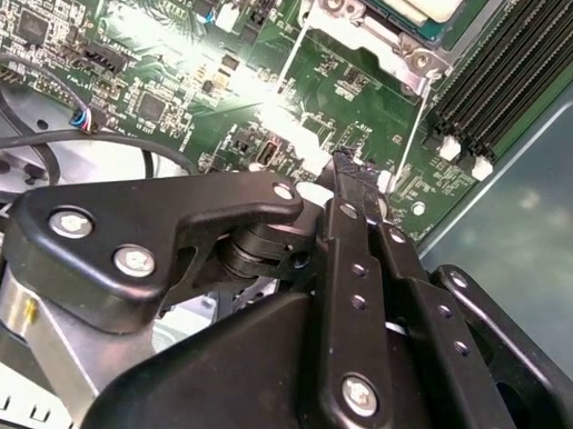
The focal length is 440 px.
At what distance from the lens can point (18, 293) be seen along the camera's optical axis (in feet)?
0.239

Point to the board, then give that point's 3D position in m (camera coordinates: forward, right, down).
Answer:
(179, 95), at (0.213, -0.051, -0.057)

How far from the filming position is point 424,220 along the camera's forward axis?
0.803ft

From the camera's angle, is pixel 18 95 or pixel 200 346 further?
pixel 18 95

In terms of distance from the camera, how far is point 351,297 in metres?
0.083

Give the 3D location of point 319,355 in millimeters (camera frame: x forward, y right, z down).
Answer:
(67, 5, 22)

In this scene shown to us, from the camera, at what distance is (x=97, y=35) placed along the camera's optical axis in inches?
7.85

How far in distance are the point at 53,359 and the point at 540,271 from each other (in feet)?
0.556

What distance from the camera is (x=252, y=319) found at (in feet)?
0.252

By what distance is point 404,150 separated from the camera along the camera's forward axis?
222 mm

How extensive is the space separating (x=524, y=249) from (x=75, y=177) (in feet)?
0.779

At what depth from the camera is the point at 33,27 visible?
0.199 meters

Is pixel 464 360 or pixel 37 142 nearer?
pixel 464 360

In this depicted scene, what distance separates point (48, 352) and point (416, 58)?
0.176m

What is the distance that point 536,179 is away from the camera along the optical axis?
0.637 feet

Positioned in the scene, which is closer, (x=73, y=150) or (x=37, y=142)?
(x=37, y=142)

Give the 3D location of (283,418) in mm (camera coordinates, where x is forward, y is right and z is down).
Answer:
(61, 0, 28)

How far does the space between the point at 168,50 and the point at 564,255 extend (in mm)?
187

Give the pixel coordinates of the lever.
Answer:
(413, 128)
